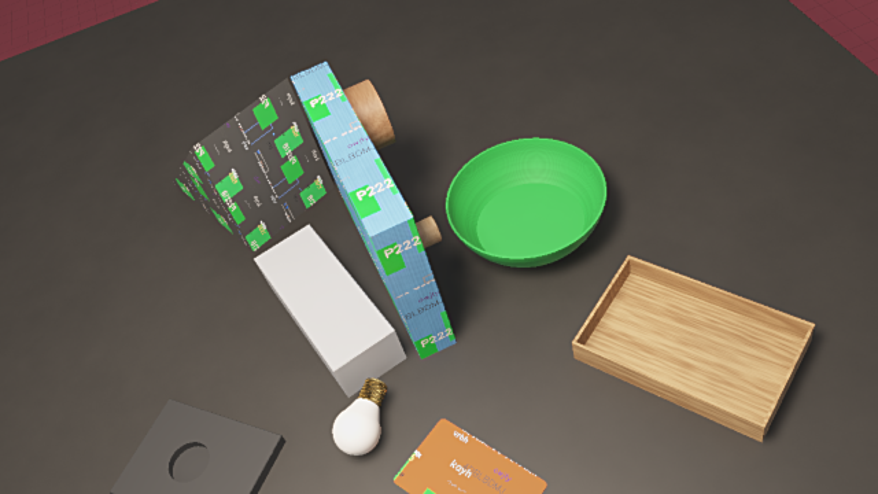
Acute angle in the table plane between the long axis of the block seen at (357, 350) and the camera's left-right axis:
56°
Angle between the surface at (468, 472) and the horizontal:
0°
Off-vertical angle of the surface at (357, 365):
1°
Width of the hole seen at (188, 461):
30 mm
